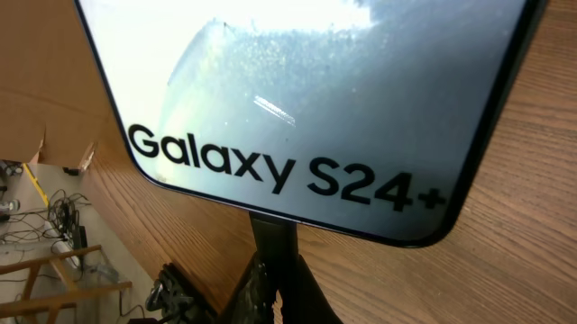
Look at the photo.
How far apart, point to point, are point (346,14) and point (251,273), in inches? 2.5 in.
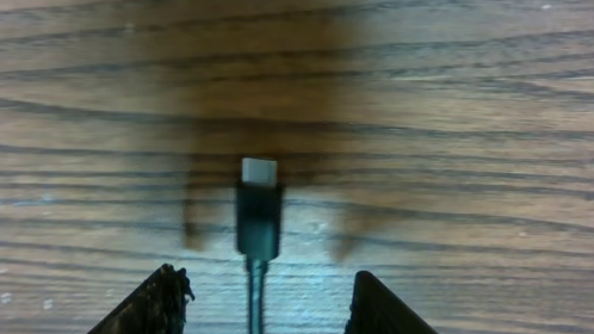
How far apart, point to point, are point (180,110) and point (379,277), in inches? 2.8 in.
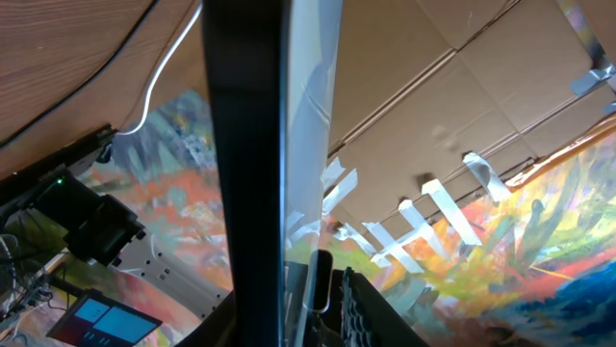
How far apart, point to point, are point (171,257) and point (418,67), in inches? 29.1 in.
